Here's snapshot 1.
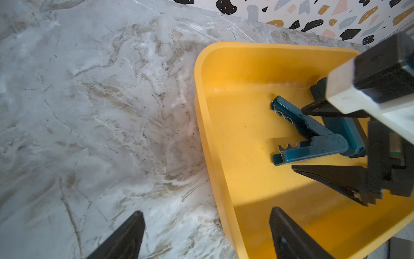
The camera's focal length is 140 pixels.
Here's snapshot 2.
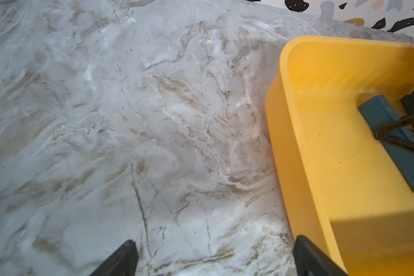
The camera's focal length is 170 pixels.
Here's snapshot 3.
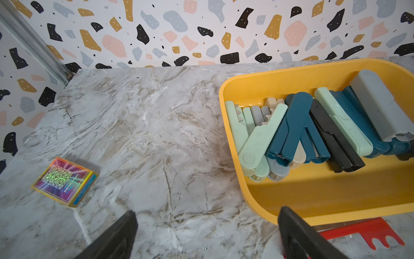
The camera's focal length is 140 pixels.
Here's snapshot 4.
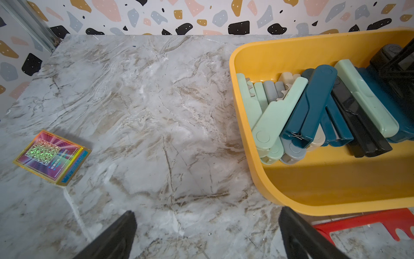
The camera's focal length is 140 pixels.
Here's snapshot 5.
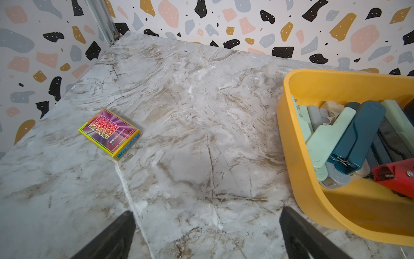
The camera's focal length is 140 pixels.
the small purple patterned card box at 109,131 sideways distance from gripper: 16 cm to the left.
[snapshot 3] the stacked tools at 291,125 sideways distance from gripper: 14 cm to the right.
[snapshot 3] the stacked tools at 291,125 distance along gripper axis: 16 cm.
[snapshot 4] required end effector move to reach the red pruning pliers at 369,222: 20 cm to the right, 8 cm down, 5 cm forward.
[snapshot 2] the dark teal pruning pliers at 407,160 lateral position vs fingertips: 25 cm to the right.
